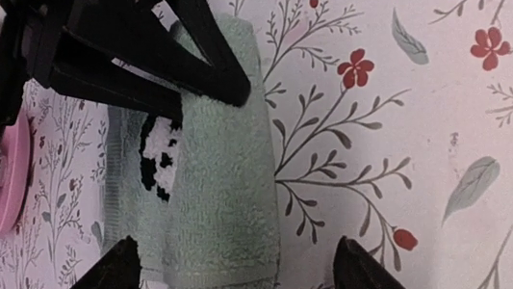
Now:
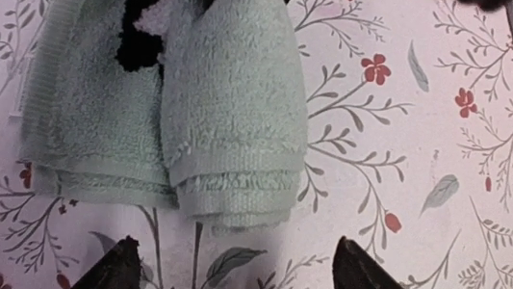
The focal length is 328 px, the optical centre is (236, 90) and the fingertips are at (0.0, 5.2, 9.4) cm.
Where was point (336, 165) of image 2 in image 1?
[328, 192]
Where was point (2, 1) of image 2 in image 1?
[93, 138]
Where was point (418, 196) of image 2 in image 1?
[435, 200]
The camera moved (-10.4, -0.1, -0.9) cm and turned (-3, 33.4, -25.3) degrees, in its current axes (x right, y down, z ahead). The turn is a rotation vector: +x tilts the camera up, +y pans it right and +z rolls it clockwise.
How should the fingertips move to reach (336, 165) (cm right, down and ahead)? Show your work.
In image 1: (328, 192)
Lens distortion: small
Without the rotation = (328, 192) rotated by (3, -33.4, 25.3) degrees = (86, 165)
Disparity in x = 86 - 336 = -250 px
Pixels from centre = 86 - 236 = -150 px
Depth = (focal length * move right - pixels from centre * move ahead) / disparity = (328 * (-10.4) - (-150) * (-0.9)) / (-250) = (-3411.2 - 135) / (-250) = -3546.2 / (-250) = 14.2 cm
Right of the camera ~ 4.6 cm
Down from the camera ~ 3.4 cm
From the fingertips = (right, down, depth) - fingertips = (4.6, 3.4, 14.2) - (0.0, 5.2, 9.4) = (4.6, -1.8, 4.8) cm
Between the fingers? no
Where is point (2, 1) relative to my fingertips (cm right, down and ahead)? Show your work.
In image 1: (93, 138)
Lens distortion: too large to triangulate
Depth ~ 15.9 cm
Right of the camera ~ -14.1 cm
Down from the camera ~ -5.4 cm
From the fingertips = (right, down, depth) - fingertips = (-14.1, -5.4, 15.9) - (0.0, 5.2, 9.4) = (-14.1, -10.6, 6.5) cm
Between the fingers? no
